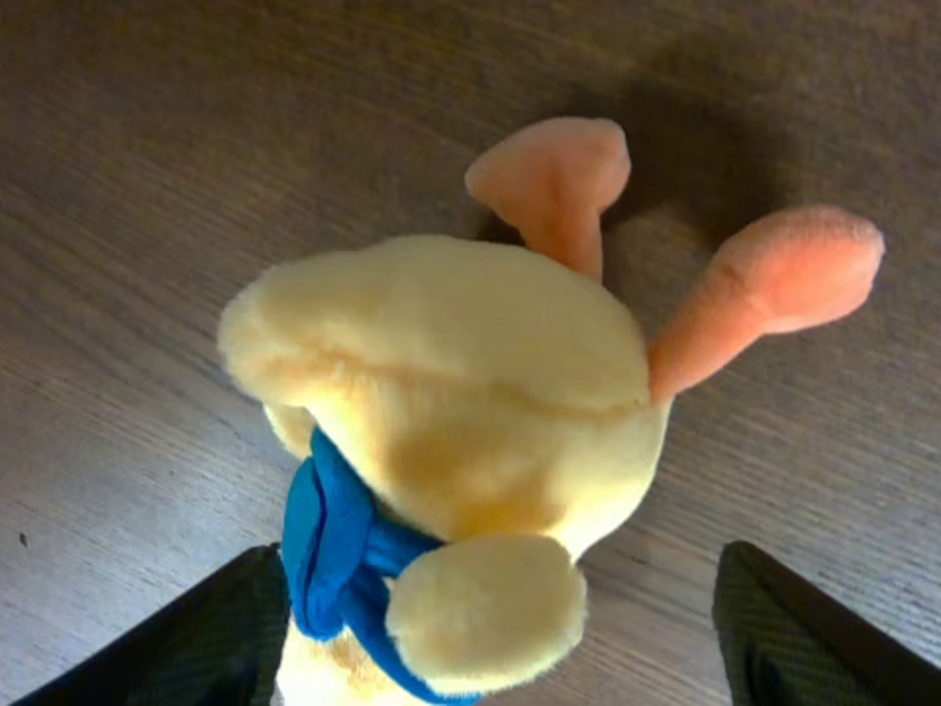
How far must the end effector travel sideways and vertically to aim directly at the duck @ (465, 420), in m? No need to be exact.
0.01 m left and 0.02 m up
Is the blue scarf @ (338, 552) left or right of the gripper, and by how much?
(1) 0.03 m right (2) 0.03 m left
2
What is the distance between the camera and the blue scarf @ (338, 552)?
(1) 0.01 m (2) 0.02 m (3) 0.05 m (4) 0.11 m
4
